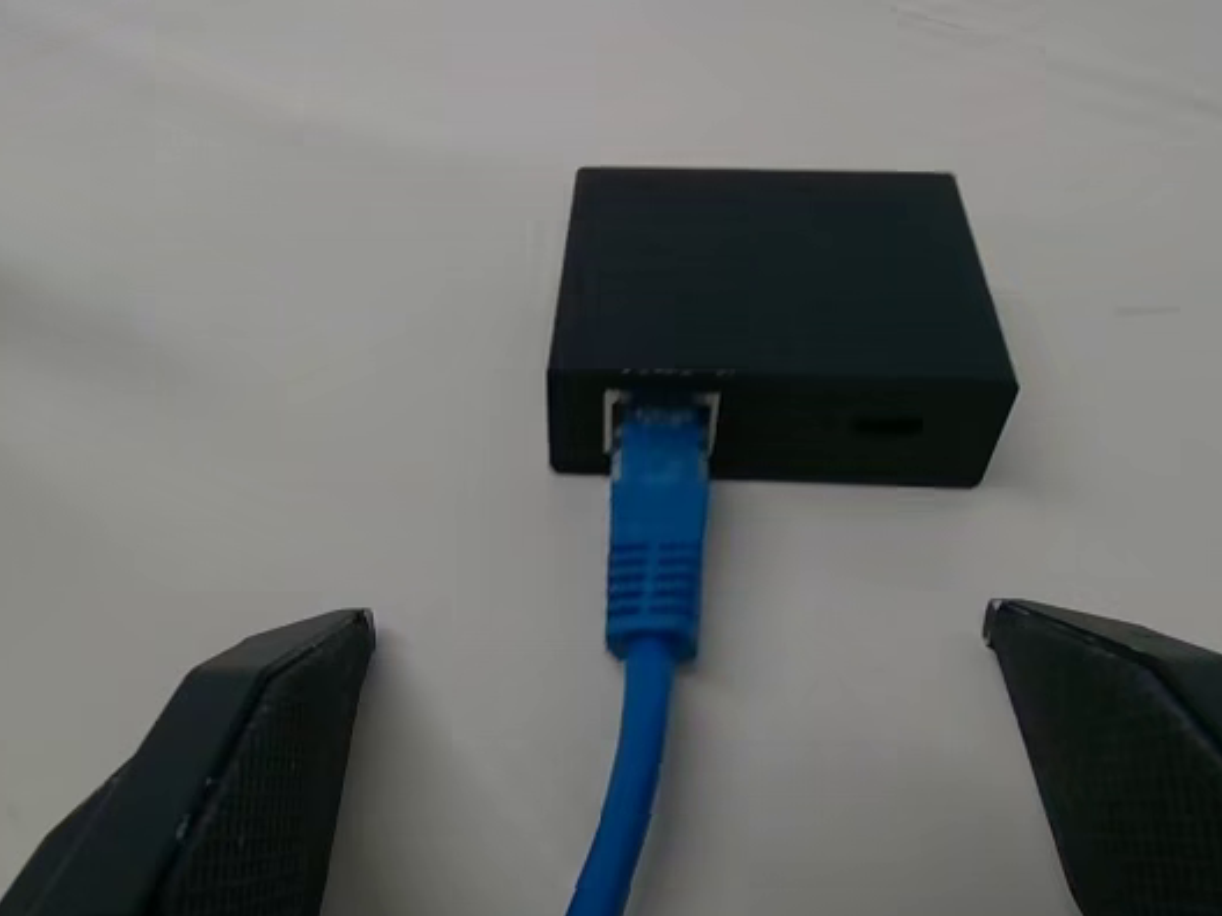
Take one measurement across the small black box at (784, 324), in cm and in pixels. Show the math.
Real size ≈ 5.7 cm
Edges: (557, 316), (999, 332)
Size in pixels = √((999 − 557)² + (332 − 316)²) = 442 px
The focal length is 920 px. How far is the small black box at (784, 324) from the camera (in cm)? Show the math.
Distance = focal length × real size ÷ size in pixels = 920 × 5.7 ÷ 442 = 11.9 cm
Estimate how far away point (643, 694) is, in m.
0.101
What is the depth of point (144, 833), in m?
0.060
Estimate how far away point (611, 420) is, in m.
0.119
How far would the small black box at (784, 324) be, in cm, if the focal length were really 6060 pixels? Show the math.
Distance = focal length × real size ÷ size in pixels = 6060 × 5.7 ÷ 442 = 78.1 cm
